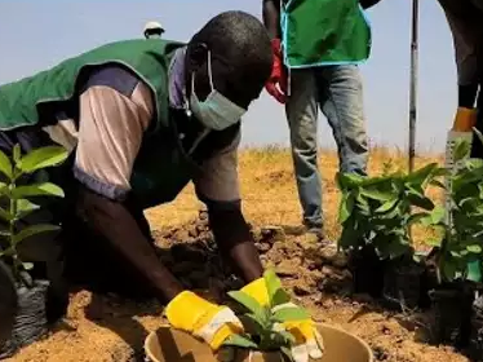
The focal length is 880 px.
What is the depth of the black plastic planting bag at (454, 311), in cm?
243.8
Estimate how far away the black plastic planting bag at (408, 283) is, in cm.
269.9
